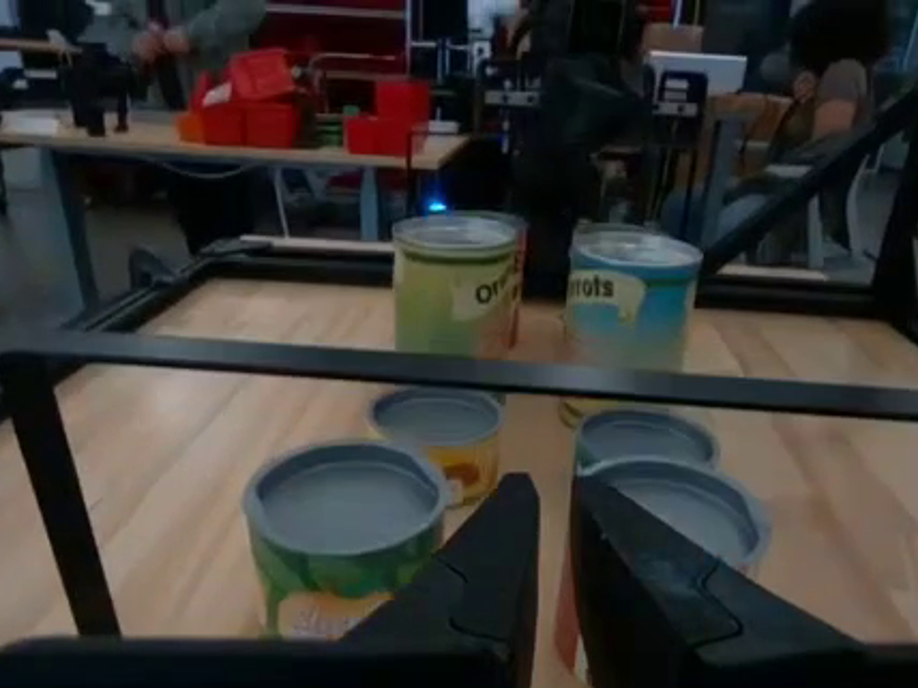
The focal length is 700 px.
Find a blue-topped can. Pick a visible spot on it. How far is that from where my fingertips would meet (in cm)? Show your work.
Where the fingertips would meet: at (566, 513), depth: about 11.0 cm
Blue-topped can: at (633, 268), depth: about 34.7 cm
Forward = object depth - fingertip depth = 34.7 - 11.0 = 23.7 cm
Right of the fingertips: about 5.6 cm
Down from the fingertips: about -8.1 cm
Distance = sqrt(forward^2 + right^2 + down^2) = sqrt(23.7^2 + 5.6^2 + (-8.1)^2) = 25.7 cm
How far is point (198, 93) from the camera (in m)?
2.217
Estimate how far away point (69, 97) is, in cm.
240.8
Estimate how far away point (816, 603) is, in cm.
33.8
